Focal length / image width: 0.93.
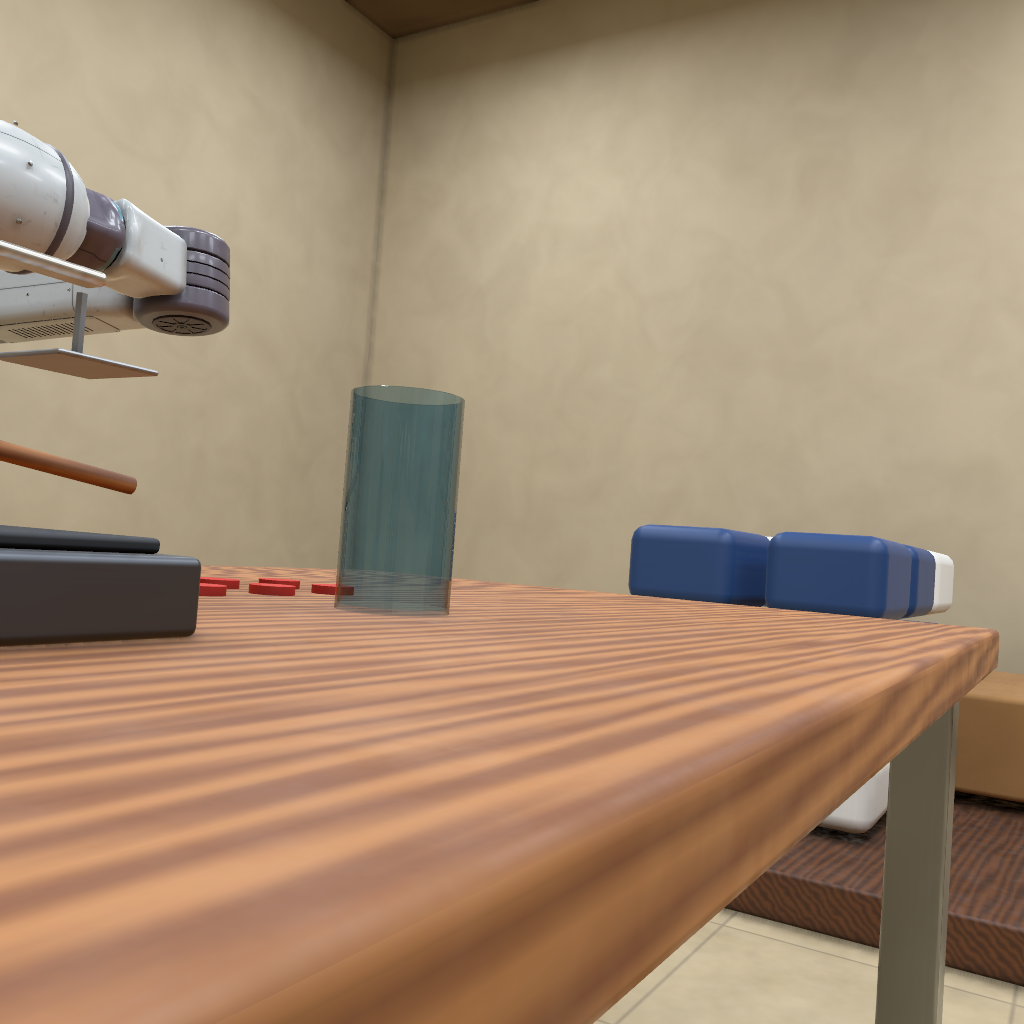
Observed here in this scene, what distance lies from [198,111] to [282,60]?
80.4cm

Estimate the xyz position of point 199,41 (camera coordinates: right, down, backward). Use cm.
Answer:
(-169.9, -255.8, -521.4)

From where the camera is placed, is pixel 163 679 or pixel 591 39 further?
pixel 591 39

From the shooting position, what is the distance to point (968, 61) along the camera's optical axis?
185.35 inches

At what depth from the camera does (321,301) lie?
611.9 cm

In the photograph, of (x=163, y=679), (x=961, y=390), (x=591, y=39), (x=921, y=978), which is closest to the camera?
(x=163, y=679)

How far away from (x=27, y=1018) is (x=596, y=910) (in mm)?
126

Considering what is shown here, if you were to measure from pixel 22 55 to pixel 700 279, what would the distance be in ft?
11.52

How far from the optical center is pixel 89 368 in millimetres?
511

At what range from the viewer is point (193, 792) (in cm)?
20.0

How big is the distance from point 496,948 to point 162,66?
5712 mm

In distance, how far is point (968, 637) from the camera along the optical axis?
37.73 inches

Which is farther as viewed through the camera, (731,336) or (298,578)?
(731,336)

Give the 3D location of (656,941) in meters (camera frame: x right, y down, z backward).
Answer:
(0.035, 0.105, -0.236)

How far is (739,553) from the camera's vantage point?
2.81 meters

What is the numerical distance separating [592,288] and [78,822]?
224.83 inches

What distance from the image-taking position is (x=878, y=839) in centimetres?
260.5

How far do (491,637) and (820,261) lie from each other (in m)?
4.91

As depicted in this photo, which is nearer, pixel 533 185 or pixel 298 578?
pixel 298 578

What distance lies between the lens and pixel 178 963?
0.12 meters

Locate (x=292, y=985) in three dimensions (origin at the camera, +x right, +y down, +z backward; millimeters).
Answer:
(-29, 63, -127)

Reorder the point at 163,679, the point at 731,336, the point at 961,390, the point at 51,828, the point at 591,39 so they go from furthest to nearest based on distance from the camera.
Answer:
the point at 591,39 > the point at 731,336 > the point at 961,390 > the point at 163,679 > the point at 51,828

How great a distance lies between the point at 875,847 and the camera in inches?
99.47
